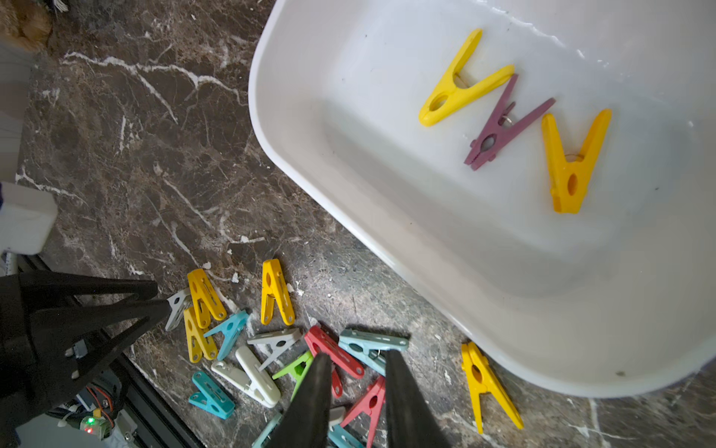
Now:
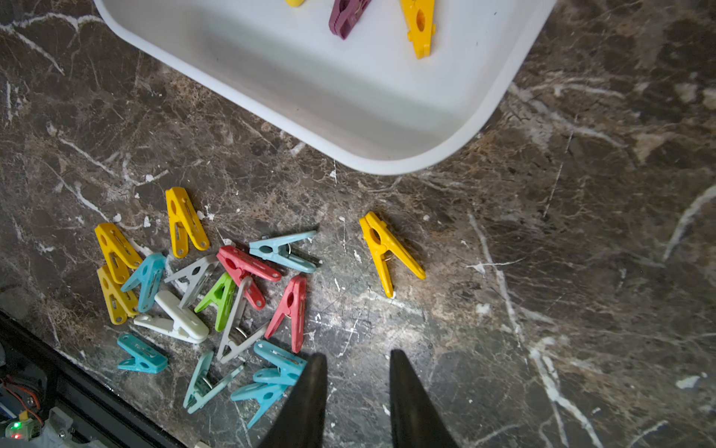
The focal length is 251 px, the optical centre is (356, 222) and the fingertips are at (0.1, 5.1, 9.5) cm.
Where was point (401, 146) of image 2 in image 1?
[517, 290]
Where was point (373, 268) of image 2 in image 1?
[464, 394]
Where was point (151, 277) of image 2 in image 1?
[234, 333]
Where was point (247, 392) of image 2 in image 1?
out of view
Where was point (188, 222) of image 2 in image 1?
[279, 296]
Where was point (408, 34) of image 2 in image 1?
[552, 190]
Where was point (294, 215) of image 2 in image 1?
[386, 318]
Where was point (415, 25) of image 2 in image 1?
[565, 186]
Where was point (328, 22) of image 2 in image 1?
[465, 156]
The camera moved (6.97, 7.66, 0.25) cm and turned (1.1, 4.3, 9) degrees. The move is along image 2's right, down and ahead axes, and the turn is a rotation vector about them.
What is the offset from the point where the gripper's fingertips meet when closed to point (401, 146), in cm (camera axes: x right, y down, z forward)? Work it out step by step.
Same point in image 1: (517, 290)
Lens distortion: small
Corrected for the turn = (517, 290) rotated by (-1.1, -4.3, -9) degrees = (501, 268)
Parallax in y = 268 - 146 = 122 px
Pixels from centre = 268 - 222 = 46 px
Depth = (focal length · move down - pixels from centre · move ahead) / parallax = (251 · 7.66 - 46 · 0.25) / 122 = (1922.66 - 11.5) / 122 = 1911.16 / 122 = 15.7 cm
Right of the camera ≈ 2.8 cm
Down from the camera ≈ -4.4 cm
Offset = (right, down, depth) - fingertips = (2.8, -4.4, 15.7) - (0.1, 5.1, 9.5) = (2.7, -9.5, 6.2) cm
Would the fingertips close on that exact spot? no
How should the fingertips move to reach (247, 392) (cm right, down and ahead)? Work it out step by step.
Same point in image 1: out of view, so can't triangulate
Estimated depth ≈ 21.3 cm
Right of the camera ≈ -9.4 cm
Down from the camera ≈ 13.5 cm
Offset = (right, down, depth) - fingertips = (-9.4, 13.5, 21.3) - (0.1, 5.1, 9.5) = (-9.5, 8.4, 11.8) cm
Would the fingertips close on that exact spot? no
